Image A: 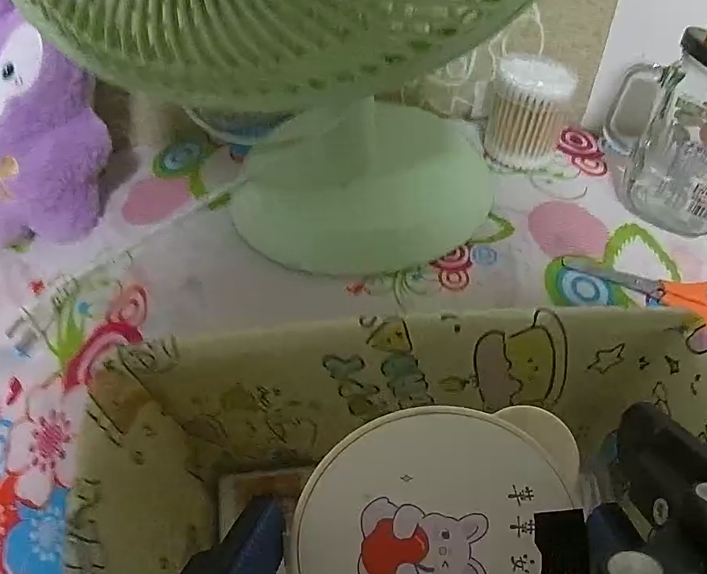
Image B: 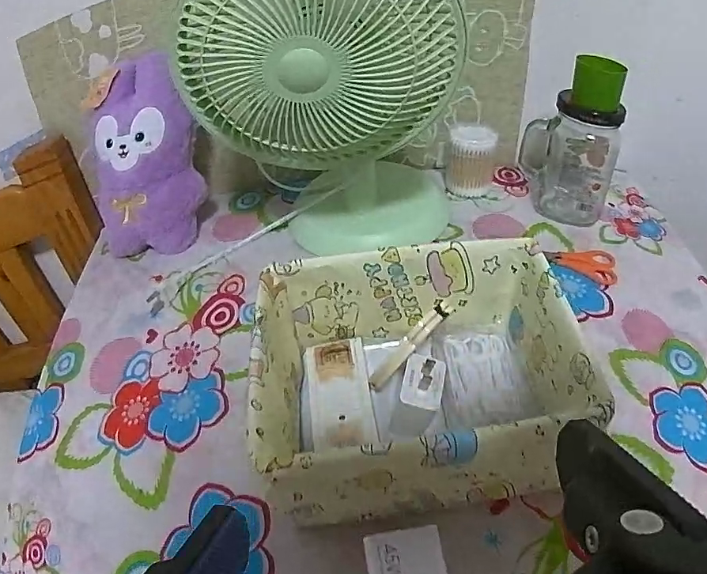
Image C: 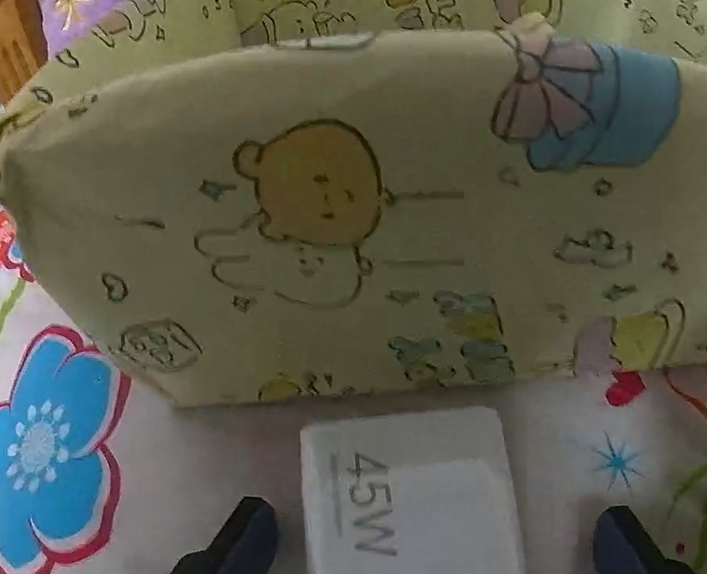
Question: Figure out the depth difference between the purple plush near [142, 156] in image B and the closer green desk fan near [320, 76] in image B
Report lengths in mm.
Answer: 155mm

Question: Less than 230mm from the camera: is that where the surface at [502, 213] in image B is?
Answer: No

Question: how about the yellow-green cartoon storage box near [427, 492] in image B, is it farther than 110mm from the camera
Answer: Yes

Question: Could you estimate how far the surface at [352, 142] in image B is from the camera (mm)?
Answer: 361mm

